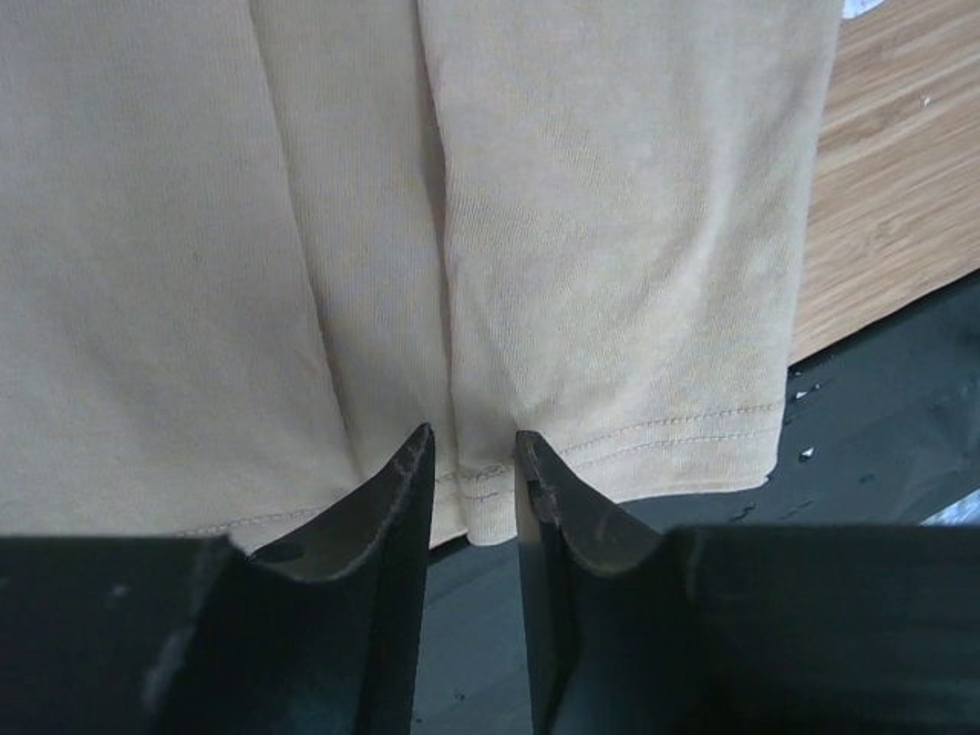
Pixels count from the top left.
How far are the pincers' tips from the tan cloth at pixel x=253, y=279? I need it in cm. -> 6.4 centimetres
